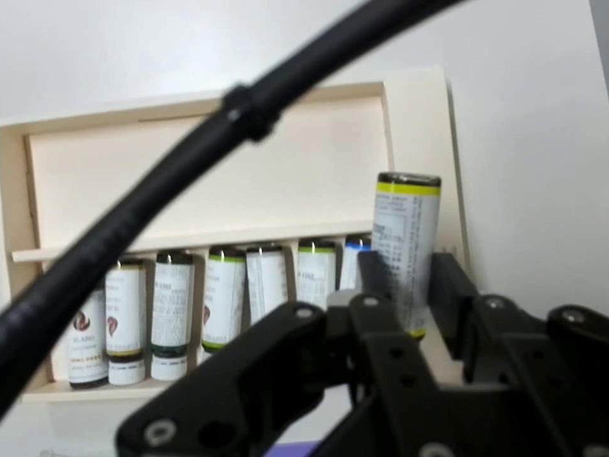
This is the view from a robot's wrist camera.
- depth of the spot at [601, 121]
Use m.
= 0.285
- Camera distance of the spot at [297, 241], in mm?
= 298
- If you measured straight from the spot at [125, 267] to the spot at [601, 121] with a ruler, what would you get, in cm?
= 31.4
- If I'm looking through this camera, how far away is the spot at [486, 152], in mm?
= 293
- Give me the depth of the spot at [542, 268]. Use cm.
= 29.0
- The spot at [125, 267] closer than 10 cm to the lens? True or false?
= false
